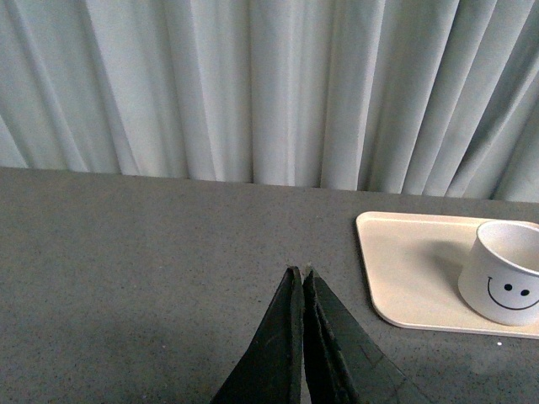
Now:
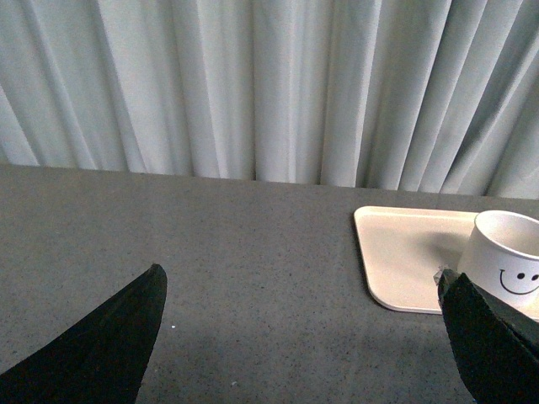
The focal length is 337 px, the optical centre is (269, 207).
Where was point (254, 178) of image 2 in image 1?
[252, 181]
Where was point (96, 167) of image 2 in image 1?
[87, 169]
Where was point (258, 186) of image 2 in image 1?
[256, 189]
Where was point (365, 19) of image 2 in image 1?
[368, 15]
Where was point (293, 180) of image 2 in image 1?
[292, 182]
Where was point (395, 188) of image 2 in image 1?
[398, 192]
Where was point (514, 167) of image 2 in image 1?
[523, 170]
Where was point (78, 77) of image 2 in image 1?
[66, 76]
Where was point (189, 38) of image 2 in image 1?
[182, 34]
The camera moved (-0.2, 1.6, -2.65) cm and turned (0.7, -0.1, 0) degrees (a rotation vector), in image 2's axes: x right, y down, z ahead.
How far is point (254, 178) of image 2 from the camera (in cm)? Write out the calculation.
Same point in image 1: (252, 181)
Lens distortion: small
Without the rotation = (252, 181) rotated by (-0.7, 0.1, 0) degrees = (253, 185)
Shift in y = 185 − 178 = 7 px, too small to triangulate
Depth ≈ 71.9 cm
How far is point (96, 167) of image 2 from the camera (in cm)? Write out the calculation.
Same point in image 1: (87, 169)
Lens distortion: small
Without the rotation = (87, 169) rotated by (-0.7, 0.1, 0) degrees = (88, 173)
Shift in x = 88 − 96 = -8 px, too small to triangulate
Depth ≈ 71.9 cm
